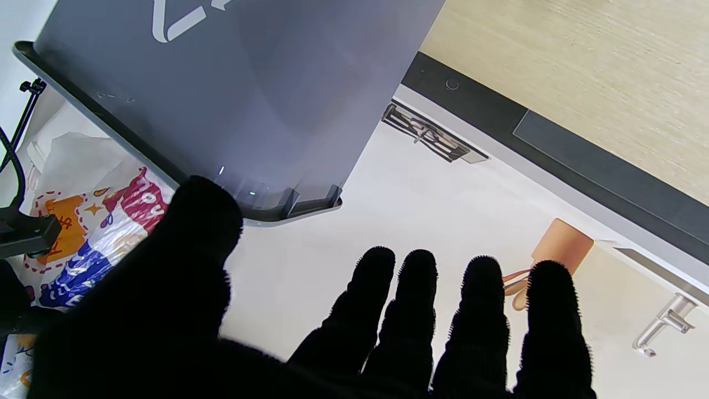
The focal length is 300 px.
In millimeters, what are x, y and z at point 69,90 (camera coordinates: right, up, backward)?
(-202, 78, -207)

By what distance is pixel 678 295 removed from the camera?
1.487 feet

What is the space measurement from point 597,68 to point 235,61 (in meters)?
0.304

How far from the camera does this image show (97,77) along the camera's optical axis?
0.208 m

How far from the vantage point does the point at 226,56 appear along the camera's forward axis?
7.00 inches

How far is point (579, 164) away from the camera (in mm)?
474

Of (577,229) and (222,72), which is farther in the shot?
(577,229)

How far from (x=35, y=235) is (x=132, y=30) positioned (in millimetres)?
253

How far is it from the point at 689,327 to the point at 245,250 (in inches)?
29.35

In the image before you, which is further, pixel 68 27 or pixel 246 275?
pixel 246 275

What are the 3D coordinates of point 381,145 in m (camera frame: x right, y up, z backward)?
(0.042, 0.108, -0.573)

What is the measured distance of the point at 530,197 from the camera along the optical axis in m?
0.517

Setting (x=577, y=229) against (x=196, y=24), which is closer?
(x=196, y=24)

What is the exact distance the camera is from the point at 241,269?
0.586m

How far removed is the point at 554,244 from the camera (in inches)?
20.14

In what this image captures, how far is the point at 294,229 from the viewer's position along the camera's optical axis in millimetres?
575

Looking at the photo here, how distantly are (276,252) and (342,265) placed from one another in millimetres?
129

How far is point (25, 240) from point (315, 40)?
0.357 meters

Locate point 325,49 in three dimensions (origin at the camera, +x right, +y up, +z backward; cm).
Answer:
(-2.1, 9.4, -18.6)

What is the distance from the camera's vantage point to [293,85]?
18.3 cm

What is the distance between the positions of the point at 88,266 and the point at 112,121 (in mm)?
216
